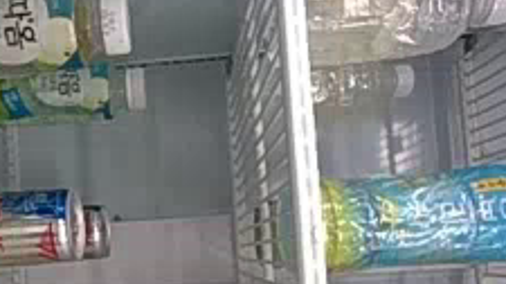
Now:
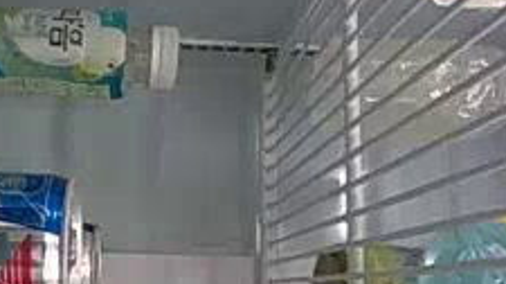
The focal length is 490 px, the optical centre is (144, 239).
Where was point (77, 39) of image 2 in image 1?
[76, 88]
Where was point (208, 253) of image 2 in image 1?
[196, 214]
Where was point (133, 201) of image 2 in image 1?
[139, 181]
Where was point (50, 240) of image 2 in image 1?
[61, 222]
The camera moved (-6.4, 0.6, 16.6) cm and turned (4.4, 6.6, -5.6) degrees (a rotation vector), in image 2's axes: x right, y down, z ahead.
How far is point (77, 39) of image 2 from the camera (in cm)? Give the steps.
Same point in image 1: (76, 88)
Lens distortion: small
With the camera's turn undone = (76, 88) rotated by (-4.4, -6.6, 5.6) degrees = (33, 117)
Shift in y = 117 - 39 = 78 px
Pixels from centre = 117 - 239 = -122 px
Depth = (focal length * move down - pixels from centre * move ahead) / shift = (490 * 0.6 - (-122) * 16.6) / 78 = (294 - (-2025.2)) / 78 = 2319.2 / 78 = 29.7 cm
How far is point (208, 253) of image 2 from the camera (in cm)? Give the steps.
Same point in image 1: (196, 214)
Lens distortion: small
With the camera's turn undone = (196, 214) rotated by (-4.4, -6.6, 5.6) degrees = (140, 254)
Shift in x = 140 - 208 = -68 px
Pixels from centre = 140 - 144 = -4 px
Depth = (focal length * move right - pixels from centre * move ahead) / shift = (490 * (-6.4) - (-4) * 16.6) / (-68) = (-3136 - (-66.4)) / (-68) = -3069.6 / (-68) = 45.1 cm
